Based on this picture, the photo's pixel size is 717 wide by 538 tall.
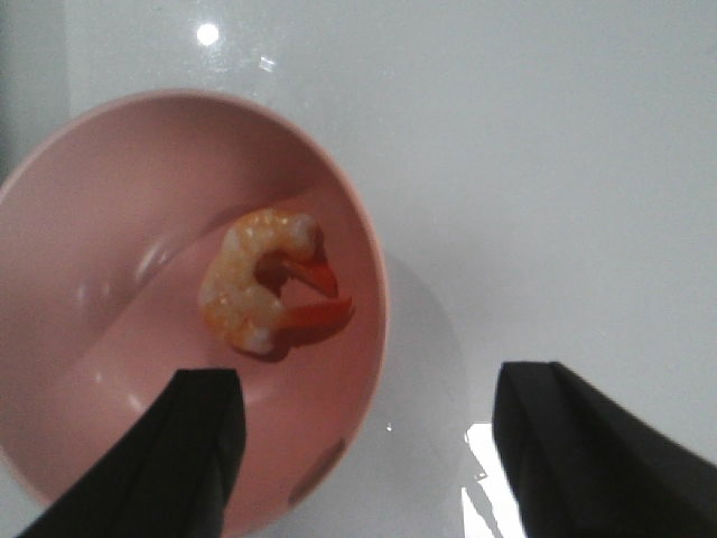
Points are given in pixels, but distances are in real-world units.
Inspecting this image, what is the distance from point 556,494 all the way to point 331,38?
202 millimetres

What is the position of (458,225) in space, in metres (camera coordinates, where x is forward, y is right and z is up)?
(0.222, 0.042, 0.012)

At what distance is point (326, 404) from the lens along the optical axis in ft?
0.632

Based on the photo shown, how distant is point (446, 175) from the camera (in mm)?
224

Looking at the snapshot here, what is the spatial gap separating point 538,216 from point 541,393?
0.135m

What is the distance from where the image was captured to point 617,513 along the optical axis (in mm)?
72

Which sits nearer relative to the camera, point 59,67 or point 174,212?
point 174,212

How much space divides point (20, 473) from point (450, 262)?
0.161m

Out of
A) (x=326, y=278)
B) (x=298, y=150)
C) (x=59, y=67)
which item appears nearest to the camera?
(x=298, y=150)

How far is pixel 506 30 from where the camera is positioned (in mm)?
228

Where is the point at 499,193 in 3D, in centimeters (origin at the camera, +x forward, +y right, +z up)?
(22.2, 5.8, 2.5)

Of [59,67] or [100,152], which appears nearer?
[100,152]

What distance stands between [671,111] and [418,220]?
10.7 centimetres

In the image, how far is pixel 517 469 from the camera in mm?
95

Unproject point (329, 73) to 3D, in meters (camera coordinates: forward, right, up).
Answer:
(0.231, -0.011, 0.076)

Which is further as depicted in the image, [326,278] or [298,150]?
[326,278]

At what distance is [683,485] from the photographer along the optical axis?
6.8cm

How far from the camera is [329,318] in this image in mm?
197

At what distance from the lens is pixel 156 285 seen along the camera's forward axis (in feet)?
0.716

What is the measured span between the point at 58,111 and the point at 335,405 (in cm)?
17.3

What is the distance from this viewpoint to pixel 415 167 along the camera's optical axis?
0.226 meters

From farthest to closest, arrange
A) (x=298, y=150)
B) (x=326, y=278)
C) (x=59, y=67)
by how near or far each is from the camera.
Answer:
(x=59, y=67) > (x=326, y=278) > (x=298, y=150)

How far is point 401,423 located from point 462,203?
9.0 centimetres
